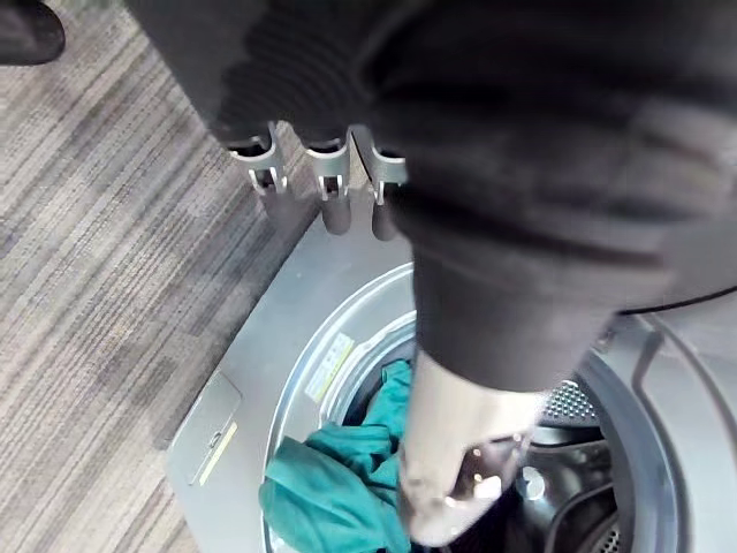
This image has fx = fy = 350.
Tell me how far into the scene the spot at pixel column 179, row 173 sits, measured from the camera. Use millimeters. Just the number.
469
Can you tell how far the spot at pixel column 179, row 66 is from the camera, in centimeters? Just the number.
7.0
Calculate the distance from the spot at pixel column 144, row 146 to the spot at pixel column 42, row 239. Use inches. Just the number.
6.3
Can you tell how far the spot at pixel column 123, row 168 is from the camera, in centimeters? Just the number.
43.3
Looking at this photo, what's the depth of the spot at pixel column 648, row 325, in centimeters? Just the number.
28.4
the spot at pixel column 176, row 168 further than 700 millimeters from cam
No
